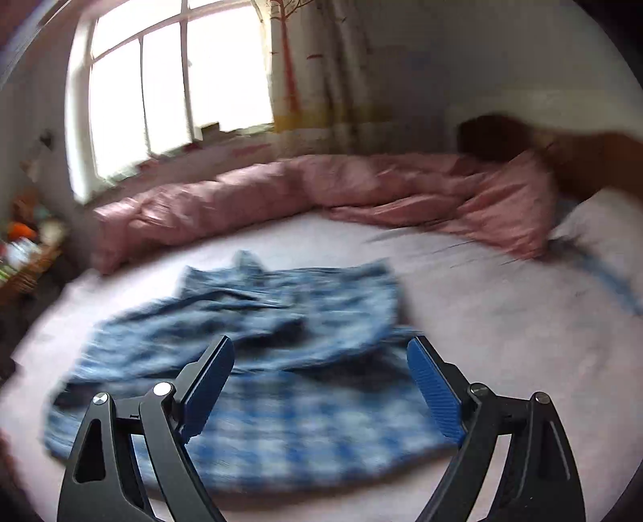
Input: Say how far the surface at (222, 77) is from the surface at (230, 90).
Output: 4.0 in.
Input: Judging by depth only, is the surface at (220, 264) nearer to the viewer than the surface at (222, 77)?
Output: Yes.
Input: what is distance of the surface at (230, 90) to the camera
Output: 39.7 in.
